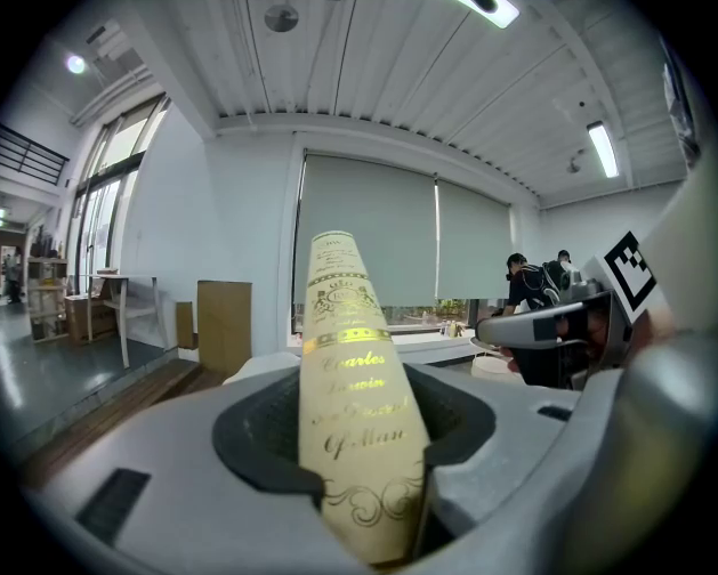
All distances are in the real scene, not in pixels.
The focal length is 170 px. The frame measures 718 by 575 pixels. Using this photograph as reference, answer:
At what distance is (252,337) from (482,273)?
3134 millimetres

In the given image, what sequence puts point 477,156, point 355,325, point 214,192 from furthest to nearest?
point 477,156 → point 214,192 → point 355,325

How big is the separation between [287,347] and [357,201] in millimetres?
1759

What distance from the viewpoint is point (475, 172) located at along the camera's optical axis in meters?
1.977

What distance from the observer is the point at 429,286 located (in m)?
2.115

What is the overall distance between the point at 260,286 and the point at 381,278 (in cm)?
128.4

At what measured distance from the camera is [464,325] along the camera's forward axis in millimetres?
2403

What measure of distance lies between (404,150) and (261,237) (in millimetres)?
1967

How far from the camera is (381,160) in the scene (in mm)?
1879

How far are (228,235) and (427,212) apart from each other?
7.626 feet

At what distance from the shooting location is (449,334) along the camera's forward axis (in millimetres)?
2069

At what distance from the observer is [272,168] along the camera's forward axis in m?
1.465

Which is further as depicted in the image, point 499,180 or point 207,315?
point 499,180

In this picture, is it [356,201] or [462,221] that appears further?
[462,221]

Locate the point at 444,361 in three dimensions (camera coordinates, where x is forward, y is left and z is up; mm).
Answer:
(1995, -1099, -949)

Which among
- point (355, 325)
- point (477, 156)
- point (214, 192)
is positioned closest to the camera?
point (355, 325)

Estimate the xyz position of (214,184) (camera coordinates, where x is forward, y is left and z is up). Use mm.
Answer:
(1320, 1531, 1093)

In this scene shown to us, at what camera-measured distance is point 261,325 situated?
4.987ft

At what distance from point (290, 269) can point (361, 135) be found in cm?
171.7

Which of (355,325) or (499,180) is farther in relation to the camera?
(499,180)

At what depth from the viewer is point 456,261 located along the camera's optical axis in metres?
2.198

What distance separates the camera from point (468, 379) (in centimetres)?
7.2

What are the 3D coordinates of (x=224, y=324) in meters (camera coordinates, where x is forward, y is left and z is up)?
(1.408, 1.312, -0.369)
